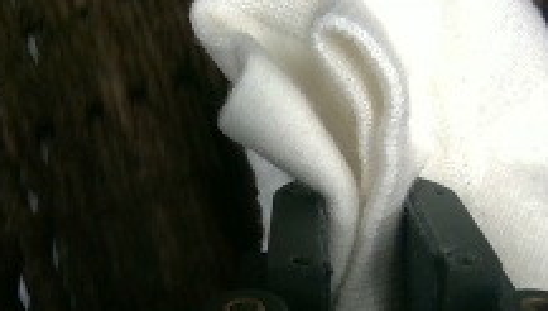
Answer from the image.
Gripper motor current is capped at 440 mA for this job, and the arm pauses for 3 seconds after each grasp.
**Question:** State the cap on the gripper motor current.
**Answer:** 440 mA

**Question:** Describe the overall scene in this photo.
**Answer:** Two dark gripper fingers at the bottom of the view are closed around a fold of white knit fabric. More of the fabric spreads out to the right, and a dark brown, textured surface with a few light gaps fills the left side.

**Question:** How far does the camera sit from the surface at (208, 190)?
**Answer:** 147mm

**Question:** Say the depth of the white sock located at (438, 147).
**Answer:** 96mm

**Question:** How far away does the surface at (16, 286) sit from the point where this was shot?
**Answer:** 140mm

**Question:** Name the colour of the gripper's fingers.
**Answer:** Dark grey or black

